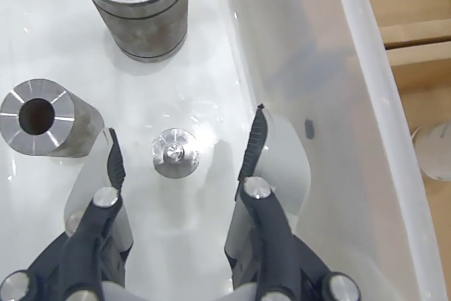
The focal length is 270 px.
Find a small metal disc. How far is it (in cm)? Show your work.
Position in the image: (174, 151)
Endpoints: (175, 128), (175, 178)
Size in pixels = 178 - 128 = 50 px
True size: about 3.3 cm
Distance = focal length * true size / size in pixels = 270 * 3.3 / 50 = 17.8 cm
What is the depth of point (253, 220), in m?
0.08
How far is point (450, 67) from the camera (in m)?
0.13
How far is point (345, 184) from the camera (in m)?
0.10
